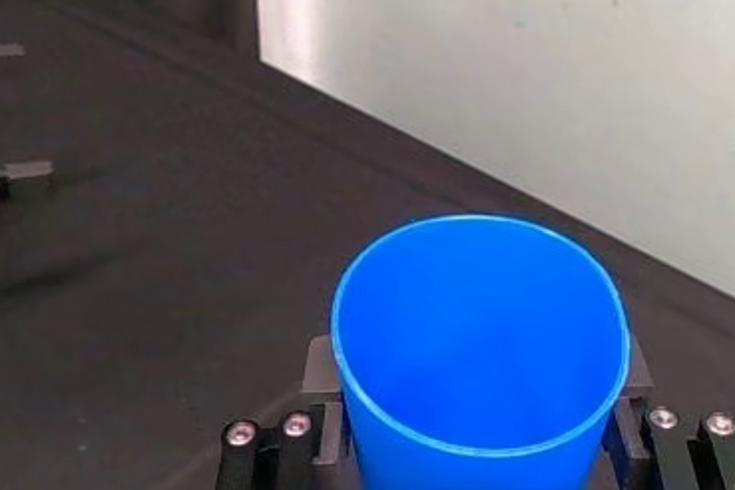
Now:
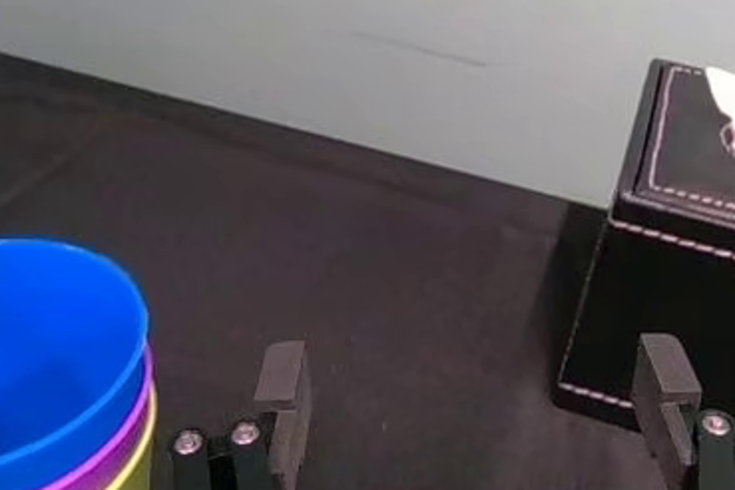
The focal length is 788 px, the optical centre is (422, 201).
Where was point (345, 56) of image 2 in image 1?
[721, 171]
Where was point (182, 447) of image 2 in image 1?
on the gripper
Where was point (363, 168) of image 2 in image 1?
out of view
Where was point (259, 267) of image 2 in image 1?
hidden
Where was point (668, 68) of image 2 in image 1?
out of view
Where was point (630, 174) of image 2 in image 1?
out of view
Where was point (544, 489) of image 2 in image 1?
out of view
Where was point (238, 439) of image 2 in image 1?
on the gripper
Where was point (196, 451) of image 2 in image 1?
on the gripper
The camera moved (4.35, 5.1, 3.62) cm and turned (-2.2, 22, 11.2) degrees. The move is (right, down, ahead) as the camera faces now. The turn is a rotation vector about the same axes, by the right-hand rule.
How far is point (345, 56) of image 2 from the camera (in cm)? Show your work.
Same point in image 1: (721, 171)
Lens distortion: small
With the camera's turn undone = (721, 171) rotated by (2.2, -22, -11.2) degrees = (394, 118)
Shift in y = 118 - 56 = 62 px
Pixels from centre = 118 - 201 = -83 px
Depth = (focal length * move down - pixels from centre * move ahead) / shift = (788 * 5.1 - (-83) * 3.62) / 62 = (4018.8 - (-300.46)) / 62 = 4319.26 / 62 = 69.7 cm
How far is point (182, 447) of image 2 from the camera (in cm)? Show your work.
Same point in image 1: it moves with the camera, so can't triangulate
Depth: about 15.7 cm
